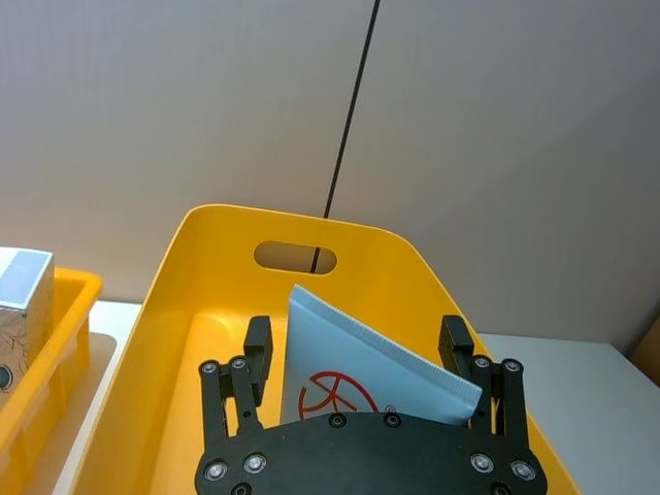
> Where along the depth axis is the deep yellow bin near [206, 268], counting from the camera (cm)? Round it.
37 centimetres.
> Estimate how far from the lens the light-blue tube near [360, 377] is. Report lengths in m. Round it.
0.15 metres.
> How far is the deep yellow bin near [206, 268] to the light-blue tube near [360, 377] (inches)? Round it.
10 inches.
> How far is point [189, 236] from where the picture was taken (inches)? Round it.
13 inches.
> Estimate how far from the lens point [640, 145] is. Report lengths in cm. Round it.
39 centimetres.
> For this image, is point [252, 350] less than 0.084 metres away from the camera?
No.
